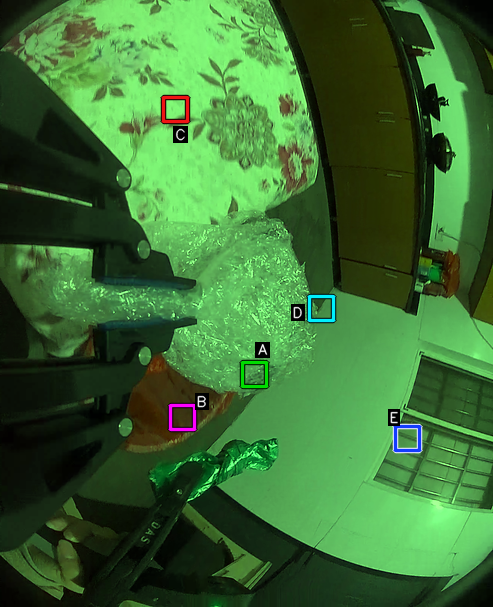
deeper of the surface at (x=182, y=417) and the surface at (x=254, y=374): the surface at (x=182, y=417)
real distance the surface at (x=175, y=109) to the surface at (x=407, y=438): 76.9 inches
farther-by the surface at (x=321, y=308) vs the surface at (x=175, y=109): 72.2 inches
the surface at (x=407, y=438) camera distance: 44.7 inches
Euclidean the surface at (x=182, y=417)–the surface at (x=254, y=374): 11.4 inches
